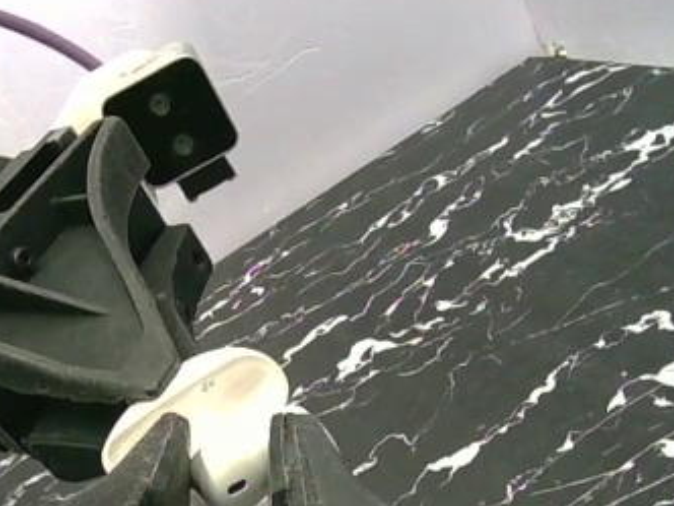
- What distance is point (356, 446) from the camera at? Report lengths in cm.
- 43.4 cm
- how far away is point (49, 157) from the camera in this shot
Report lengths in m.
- 0.265 m
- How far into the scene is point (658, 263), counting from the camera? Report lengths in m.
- 0.461 m
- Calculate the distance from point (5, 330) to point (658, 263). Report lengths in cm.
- 36.7 cm
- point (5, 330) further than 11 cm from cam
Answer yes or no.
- yes
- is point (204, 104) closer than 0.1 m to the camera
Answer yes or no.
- no
